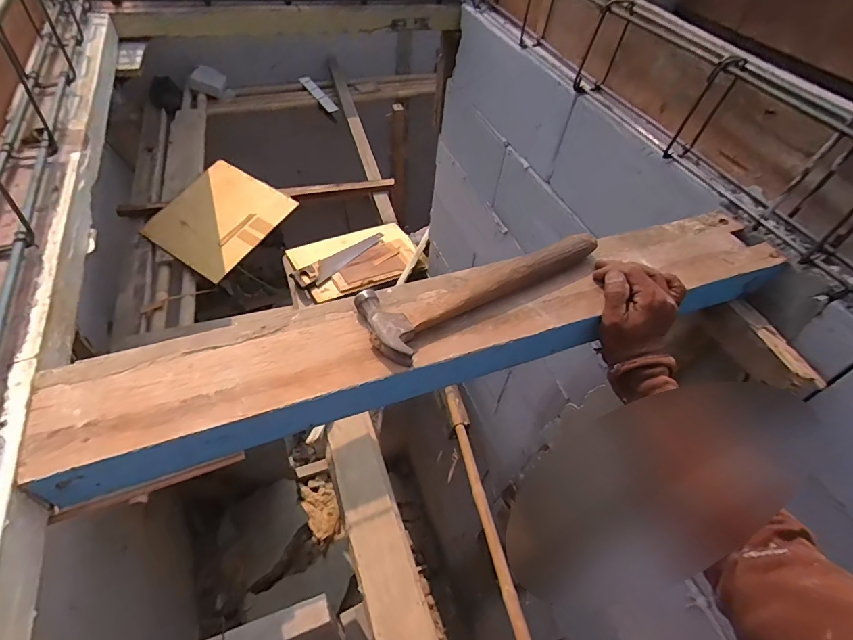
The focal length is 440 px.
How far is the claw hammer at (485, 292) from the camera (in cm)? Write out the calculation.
Edges: (356, 312), (595, 249)
True size across the line of sight ≈ 26.9 cm
Size in the image = √((595 - 356)² + (312 - 249)²) = 247 px
Distance = focal length · true size / size in the image = 440 · 26.9 / 247 = 47.9 cm
